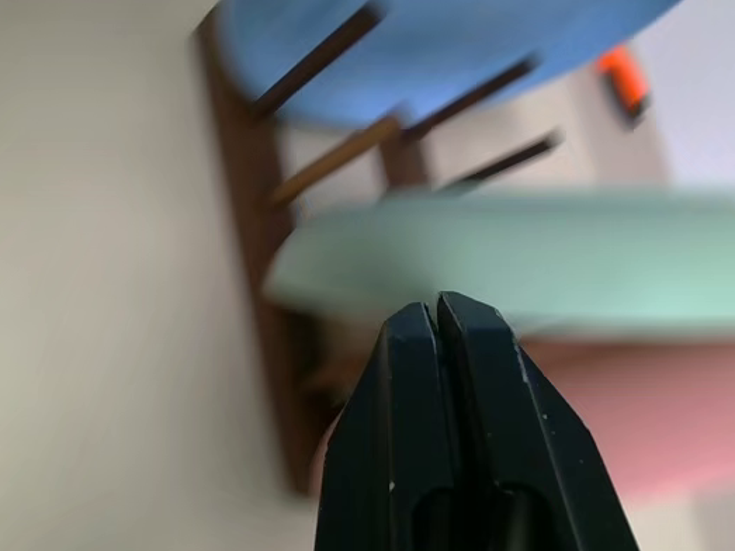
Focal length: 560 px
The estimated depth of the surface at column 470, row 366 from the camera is 0.069 metres.
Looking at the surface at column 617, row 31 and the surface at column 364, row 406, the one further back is the surface at column 617, row 31.
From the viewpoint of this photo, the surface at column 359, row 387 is 0.072 metres away.
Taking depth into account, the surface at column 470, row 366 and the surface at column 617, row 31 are 0.262 metres apart.
